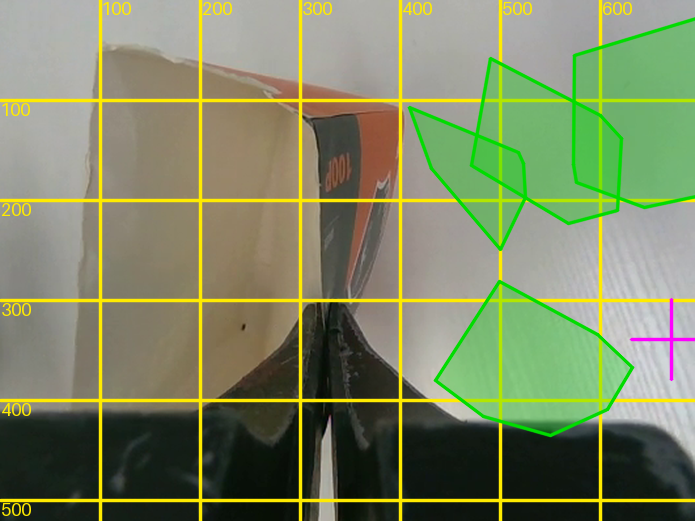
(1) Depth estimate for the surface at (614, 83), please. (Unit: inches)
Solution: 10.5
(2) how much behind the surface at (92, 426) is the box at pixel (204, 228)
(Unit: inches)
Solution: 5.0
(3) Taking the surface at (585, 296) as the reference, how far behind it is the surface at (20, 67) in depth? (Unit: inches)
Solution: 4.4
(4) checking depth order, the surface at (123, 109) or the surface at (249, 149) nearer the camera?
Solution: surface at (123, 109)
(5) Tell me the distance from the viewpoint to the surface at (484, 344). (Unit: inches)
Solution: 11.2
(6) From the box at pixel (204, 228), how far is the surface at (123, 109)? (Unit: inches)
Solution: 1.8
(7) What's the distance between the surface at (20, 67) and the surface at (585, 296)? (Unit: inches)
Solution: 16.8
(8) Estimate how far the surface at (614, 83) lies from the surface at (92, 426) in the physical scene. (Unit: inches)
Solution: 11.8
